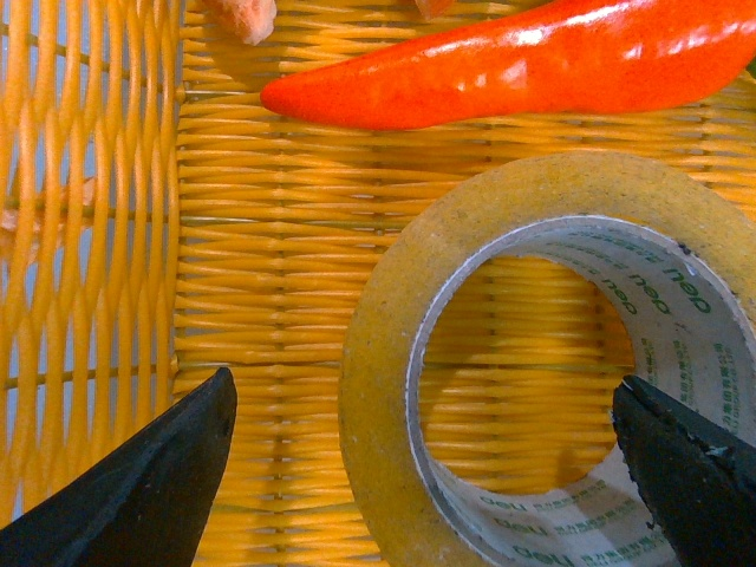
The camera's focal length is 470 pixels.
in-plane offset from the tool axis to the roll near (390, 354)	0.006 m to the left and 0.008 m up
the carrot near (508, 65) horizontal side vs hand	right
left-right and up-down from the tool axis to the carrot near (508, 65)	0.027 m to the right and 0.058 m up
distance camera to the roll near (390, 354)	0.099 m
